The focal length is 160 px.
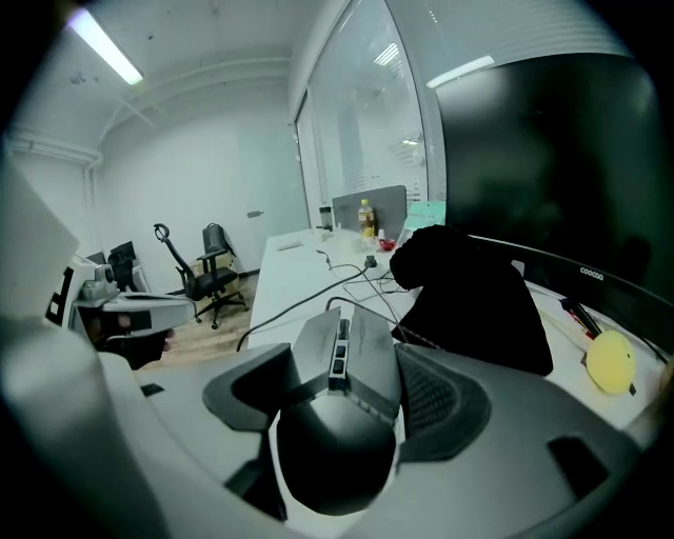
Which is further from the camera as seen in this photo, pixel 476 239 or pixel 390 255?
pixel 390 255

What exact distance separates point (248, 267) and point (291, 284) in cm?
246.7

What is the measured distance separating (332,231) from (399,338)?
1098 mm

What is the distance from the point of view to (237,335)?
1.28m

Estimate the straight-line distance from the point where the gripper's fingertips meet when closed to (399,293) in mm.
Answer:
256

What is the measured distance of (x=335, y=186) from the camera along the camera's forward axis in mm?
1307

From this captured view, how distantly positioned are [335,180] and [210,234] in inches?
82.40

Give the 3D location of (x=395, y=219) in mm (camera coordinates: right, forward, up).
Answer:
(234, 647, 211)

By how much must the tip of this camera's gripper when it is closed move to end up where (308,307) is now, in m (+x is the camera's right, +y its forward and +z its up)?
(-0.061, 0.214, -0.028)

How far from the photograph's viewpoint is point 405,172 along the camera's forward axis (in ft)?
1.84

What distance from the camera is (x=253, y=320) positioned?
0.966 ft

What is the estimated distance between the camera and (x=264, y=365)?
0.203 feet

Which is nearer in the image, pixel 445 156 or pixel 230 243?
pixel 445 156

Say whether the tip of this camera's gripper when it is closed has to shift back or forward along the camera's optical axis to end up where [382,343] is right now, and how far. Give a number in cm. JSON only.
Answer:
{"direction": "back", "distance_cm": 2.1}

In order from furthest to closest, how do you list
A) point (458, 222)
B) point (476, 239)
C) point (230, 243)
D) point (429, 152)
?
point (230, 243)
point (429, 152)
point (458, 222)
point (476, 239)

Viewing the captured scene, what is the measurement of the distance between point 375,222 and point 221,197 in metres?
2.50

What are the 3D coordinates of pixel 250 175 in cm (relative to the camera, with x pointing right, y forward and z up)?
(-133.5, 197.0, 138.1)

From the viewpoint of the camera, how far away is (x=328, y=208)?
3.874ft

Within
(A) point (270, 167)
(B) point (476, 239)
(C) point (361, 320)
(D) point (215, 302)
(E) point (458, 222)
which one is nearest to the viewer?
(C) point (361, 320)

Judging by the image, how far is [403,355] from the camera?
0.08m

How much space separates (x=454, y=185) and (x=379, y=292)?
0.941 ft

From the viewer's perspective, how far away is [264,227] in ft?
7.37

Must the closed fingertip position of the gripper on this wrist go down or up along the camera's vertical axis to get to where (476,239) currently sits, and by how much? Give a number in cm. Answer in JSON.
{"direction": "up", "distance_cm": 11.2}

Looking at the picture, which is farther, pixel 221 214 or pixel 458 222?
pixel 221 214

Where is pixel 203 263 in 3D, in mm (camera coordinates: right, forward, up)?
(-1671, 1598, 63)

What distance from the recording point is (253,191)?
2049 mm

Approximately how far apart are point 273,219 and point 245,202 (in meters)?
0.49
